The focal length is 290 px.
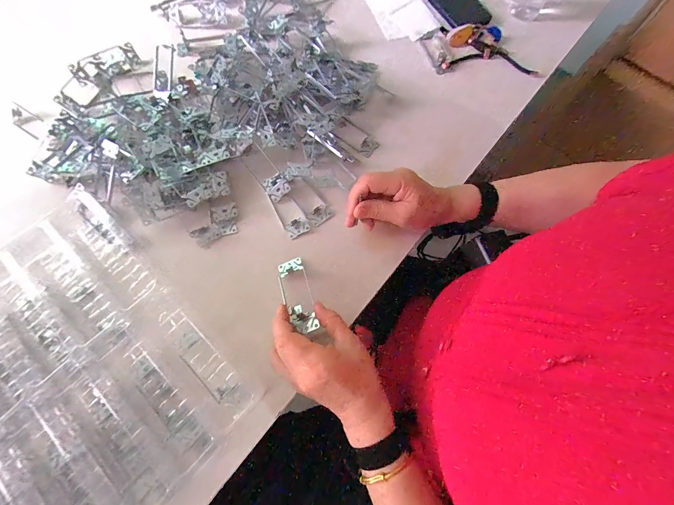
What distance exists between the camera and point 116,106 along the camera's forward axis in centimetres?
45.0

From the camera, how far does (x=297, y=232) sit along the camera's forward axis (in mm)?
410

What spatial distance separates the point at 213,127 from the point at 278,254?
8.26 inches

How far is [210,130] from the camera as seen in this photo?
0.42m

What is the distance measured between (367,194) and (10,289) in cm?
43.9

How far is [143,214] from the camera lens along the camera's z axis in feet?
1.30

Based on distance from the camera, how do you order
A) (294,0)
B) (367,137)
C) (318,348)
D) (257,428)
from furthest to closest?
(294,0), (367,137), (257,428), (318,348)

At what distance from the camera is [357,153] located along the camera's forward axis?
17.65 inches

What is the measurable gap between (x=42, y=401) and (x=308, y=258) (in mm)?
329

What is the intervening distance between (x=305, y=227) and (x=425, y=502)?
1.085ft

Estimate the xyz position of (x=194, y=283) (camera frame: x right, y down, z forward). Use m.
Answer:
(-0.183, 0.040, 0.370)

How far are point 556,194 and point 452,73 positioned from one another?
0.928 feet

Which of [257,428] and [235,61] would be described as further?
[235,61]

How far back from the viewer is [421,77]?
49.8 centimetres

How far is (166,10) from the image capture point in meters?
0.52

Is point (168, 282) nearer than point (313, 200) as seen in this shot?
Yes

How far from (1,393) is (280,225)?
355 millimetres

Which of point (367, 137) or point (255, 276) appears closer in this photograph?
point (255, 276)

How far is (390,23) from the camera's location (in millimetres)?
531

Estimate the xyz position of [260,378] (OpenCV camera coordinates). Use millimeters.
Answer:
(-88, 144, 329)

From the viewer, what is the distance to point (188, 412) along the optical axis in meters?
0.31

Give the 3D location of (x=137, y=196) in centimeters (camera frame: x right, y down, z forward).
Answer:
(-26.1, -7.4, 37.9)

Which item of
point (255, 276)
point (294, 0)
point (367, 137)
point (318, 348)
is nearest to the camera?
point (318, 348)
